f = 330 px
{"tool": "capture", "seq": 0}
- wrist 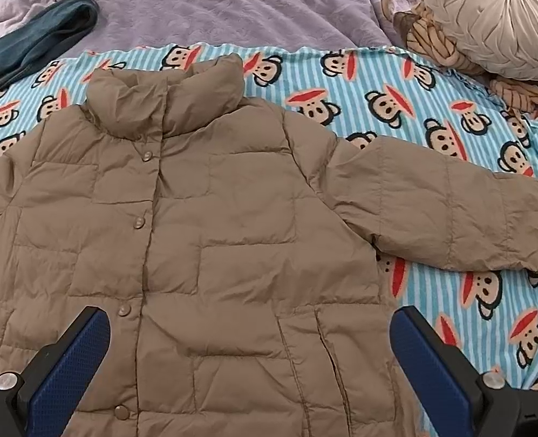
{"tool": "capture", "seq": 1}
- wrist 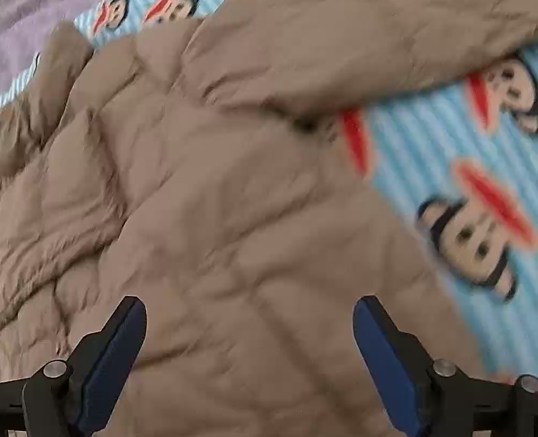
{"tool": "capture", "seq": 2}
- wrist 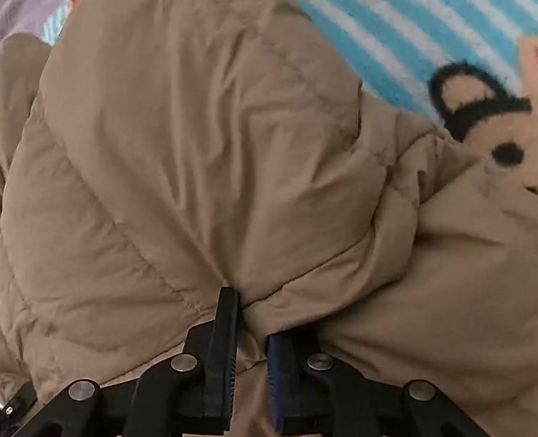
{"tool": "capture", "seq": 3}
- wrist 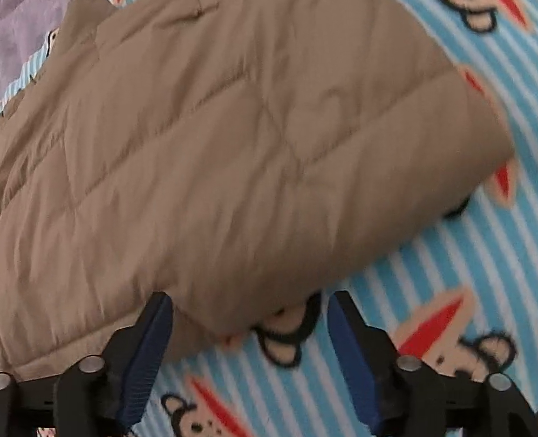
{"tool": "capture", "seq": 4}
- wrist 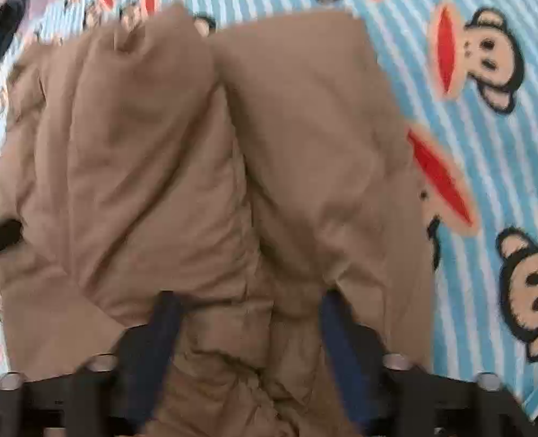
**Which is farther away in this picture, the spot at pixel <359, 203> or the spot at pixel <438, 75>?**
The spot at pixel <438, 75>.

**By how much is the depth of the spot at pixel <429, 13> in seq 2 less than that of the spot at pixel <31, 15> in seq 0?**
531 mm.

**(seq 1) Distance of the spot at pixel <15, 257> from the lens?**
255 mm.

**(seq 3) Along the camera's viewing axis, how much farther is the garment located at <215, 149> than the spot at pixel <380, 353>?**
70 mm.

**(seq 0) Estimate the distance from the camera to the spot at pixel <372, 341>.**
302 mm.

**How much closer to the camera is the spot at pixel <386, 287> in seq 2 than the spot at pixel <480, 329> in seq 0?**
243 mm.

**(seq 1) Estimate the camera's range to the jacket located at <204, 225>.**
198 mm.

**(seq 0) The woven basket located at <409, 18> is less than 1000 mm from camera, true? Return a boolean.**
True

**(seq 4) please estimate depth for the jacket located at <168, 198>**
115 mm.

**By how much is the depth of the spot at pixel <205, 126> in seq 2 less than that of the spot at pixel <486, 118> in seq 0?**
372 mm.

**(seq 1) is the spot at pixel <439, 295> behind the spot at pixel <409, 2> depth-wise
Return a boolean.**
False

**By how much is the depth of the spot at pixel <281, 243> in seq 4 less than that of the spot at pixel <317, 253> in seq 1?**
55 mm.

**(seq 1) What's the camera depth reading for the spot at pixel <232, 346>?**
178 mm.

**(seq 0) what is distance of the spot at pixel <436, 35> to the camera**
505 mm.

